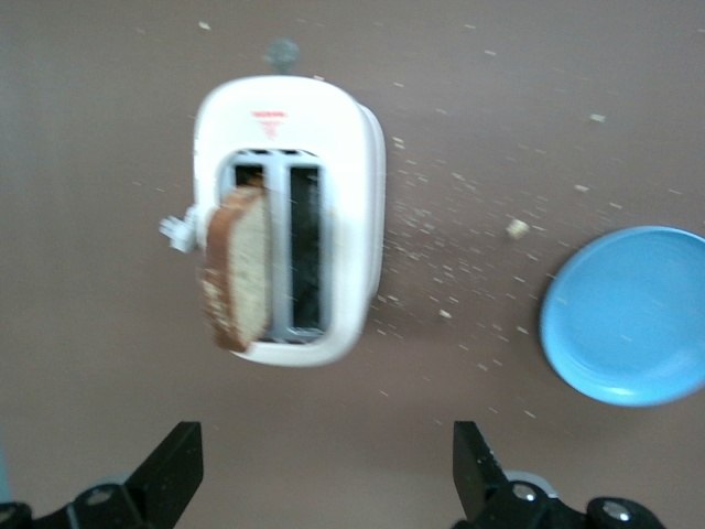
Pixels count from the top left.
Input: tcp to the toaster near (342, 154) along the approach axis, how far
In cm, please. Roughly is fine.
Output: 15
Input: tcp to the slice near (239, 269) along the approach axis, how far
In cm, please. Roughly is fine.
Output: 11
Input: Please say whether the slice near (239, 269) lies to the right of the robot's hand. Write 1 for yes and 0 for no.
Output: 0
